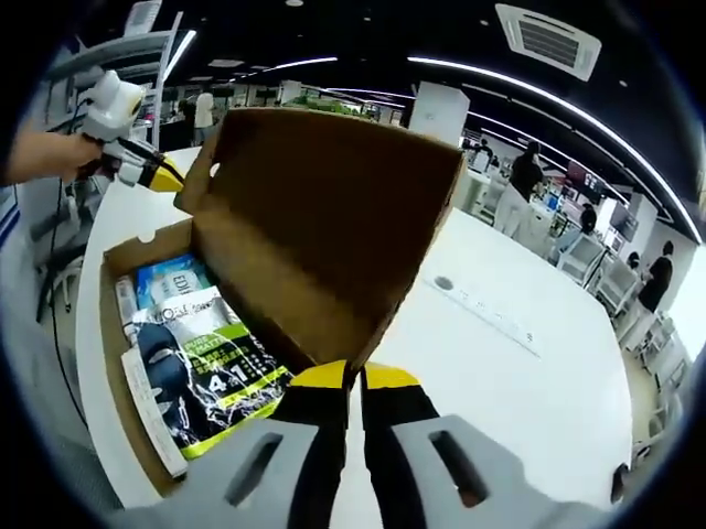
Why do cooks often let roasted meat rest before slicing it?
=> Resting helps the meat keep more of its juices when it is cut.
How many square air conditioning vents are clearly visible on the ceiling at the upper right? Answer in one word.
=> One
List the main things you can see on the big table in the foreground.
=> An open cardboard box with packaged items inside
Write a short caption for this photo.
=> Gripper at a cardboard box's lid in an office
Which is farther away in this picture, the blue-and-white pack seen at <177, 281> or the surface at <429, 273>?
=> surface at <429, 273>
